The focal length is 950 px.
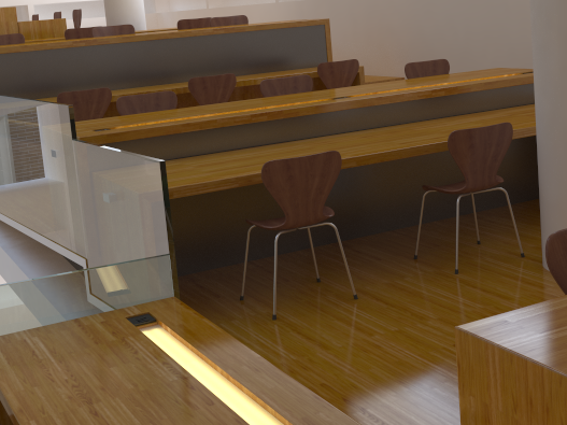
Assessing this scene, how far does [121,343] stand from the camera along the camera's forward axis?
133 inches

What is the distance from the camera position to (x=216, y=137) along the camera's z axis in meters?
5.03

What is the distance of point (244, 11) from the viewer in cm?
1180

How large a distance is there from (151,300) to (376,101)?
2.12m

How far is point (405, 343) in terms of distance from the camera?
12.3ft

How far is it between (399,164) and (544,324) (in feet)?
11.4

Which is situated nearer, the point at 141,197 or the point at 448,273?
the point at 141,197

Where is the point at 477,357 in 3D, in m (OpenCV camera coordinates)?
(0.42, 0.31, 2.05)

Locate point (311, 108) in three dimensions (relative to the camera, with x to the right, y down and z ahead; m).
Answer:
(0.15, -0.58, 5.24)

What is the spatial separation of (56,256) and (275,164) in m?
2.43

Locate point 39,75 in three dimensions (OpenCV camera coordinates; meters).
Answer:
(-1.86, -1.05, 7.36)

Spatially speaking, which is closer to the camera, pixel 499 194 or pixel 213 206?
pixel 213 206

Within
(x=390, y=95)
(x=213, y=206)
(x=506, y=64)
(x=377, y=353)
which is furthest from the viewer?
(x=506, y=64)

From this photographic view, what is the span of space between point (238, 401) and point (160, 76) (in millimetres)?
5276

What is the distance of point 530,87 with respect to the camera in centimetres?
590

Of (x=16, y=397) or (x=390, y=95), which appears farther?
(x=390, y=95)

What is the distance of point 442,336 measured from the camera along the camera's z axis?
149 inches

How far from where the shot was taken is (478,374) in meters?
2.06

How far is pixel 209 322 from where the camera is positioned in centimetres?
351

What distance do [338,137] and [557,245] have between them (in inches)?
110

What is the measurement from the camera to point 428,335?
381cm

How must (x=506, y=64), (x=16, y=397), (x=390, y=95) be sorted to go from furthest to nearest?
(x=506, y=64), (x=390, y=95), (x=16, y=397)

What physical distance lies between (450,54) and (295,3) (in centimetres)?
295
